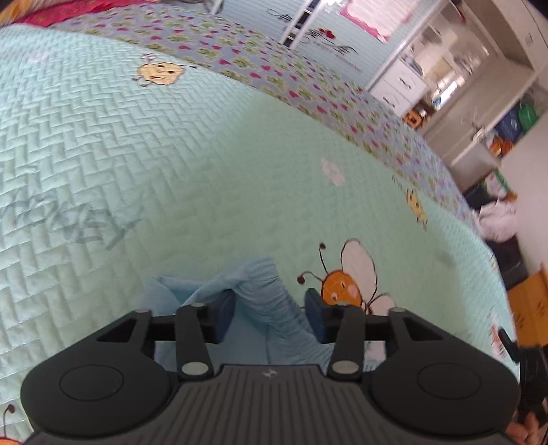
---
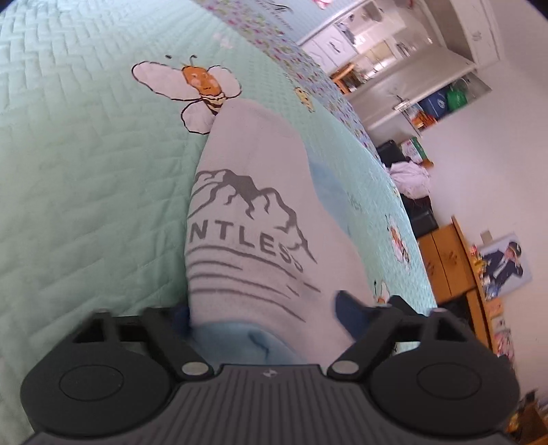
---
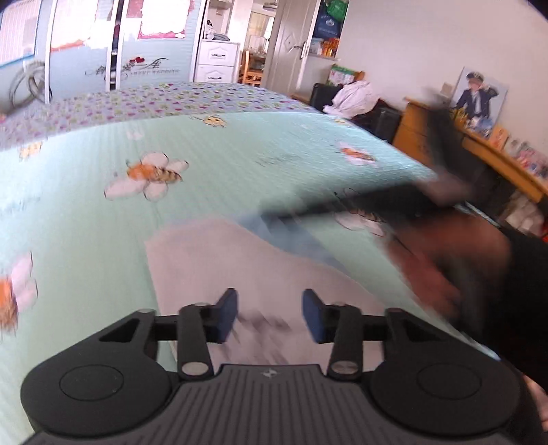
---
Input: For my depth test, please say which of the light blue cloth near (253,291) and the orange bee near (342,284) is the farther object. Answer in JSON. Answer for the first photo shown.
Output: {"answer": "orange bee"}
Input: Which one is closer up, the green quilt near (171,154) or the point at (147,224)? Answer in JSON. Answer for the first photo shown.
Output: {"answer": "point at (147,224)"}
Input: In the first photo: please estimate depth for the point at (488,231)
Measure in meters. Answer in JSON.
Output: {"answer_m": 1.275}
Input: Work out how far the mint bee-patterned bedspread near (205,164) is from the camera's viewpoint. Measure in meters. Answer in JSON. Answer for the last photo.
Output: {"answer_m": 0.481}
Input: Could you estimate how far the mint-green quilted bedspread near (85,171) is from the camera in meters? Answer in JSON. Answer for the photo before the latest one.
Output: {"answer_m": 0.119}
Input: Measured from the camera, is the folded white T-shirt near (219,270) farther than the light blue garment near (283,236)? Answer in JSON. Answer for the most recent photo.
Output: {"answer": false}
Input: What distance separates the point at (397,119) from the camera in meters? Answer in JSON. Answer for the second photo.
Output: {"answer_m": 2.210}
